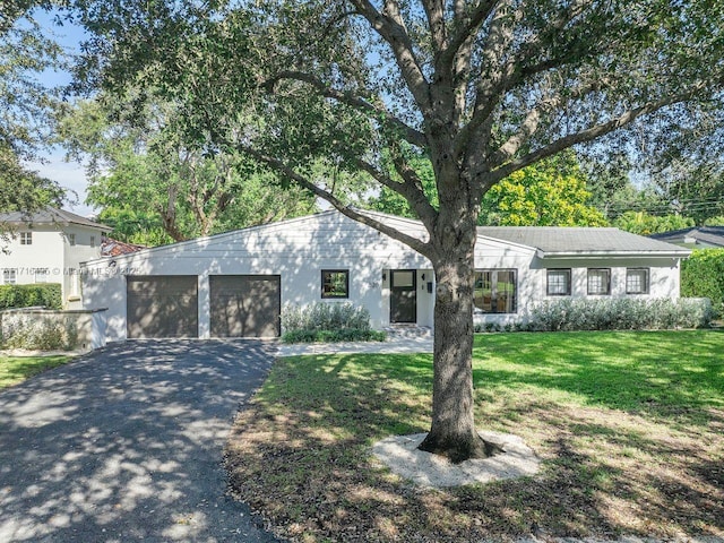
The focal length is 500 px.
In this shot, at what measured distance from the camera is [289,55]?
7.32m

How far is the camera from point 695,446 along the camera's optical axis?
5.95 meters

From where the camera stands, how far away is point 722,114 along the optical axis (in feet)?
23.3

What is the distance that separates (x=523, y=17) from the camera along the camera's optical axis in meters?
6.14

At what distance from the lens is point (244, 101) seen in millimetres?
6797

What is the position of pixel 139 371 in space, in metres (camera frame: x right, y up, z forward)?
(-4.85, -2.18, 10.86)

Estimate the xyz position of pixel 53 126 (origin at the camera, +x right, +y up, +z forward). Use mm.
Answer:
(-7722, 3641, 12469)

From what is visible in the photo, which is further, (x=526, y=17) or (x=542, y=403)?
(x=542, y=403)

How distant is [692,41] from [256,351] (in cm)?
1128

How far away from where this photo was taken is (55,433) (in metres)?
6.75

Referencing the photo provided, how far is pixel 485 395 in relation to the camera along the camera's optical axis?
8391mm

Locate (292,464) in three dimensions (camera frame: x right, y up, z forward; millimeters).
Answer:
(-771, -2137, 5516)

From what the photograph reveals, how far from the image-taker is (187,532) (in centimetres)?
413

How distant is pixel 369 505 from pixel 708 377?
8.14 metres

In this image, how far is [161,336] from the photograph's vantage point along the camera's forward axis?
52.2 ft

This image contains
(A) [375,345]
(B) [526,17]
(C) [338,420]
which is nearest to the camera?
(B) [526,17]

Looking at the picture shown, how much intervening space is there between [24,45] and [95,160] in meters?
8.79

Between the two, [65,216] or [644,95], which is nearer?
[644,95]

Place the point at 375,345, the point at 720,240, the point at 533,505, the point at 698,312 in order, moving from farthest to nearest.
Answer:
the point at 720,240, the point at 698,312, the point at 375,345, the point at 533,505

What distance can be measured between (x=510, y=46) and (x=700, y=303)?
14.7m

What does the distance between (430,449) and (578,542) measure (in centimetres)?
202

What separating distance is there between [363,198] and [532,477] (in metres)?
27.4

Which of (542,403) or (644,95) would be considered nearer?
(644,95)
